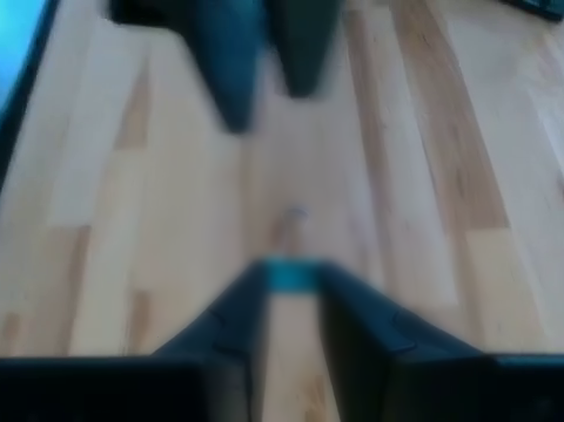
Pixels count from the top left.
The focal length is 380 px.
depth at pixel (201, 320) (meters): 0.069
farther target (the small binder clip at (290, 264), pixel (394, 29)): pixel (394, 29)
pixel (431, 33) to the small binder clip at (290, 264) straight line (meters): 0.323
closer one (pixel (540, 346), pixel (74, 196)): pixel (540, 346)
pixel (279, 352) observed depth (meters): 0.245
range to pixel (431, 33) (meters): 0.346
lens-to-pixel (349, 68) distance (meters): 0.340
